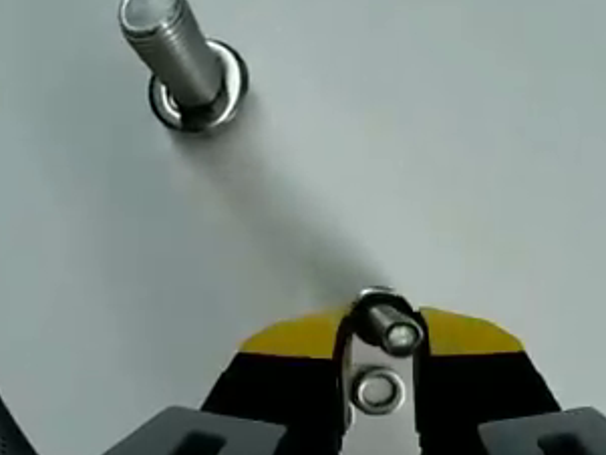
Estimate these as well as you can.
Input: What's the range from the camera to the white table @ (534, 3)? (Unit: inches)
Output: 6.1 inches
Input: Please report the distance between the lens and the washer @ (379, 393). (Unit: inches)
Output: 5.8 inches
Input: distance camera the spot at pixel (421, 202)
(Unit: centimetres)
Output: 15.1 centimetres
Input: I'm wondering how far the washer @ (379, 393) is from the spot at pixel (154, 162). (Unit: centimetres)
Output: 11.9 centimetres
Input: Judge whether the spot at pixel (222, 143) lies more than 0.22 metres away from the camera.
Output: no
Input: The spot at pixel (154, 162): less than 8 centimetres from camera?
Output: no
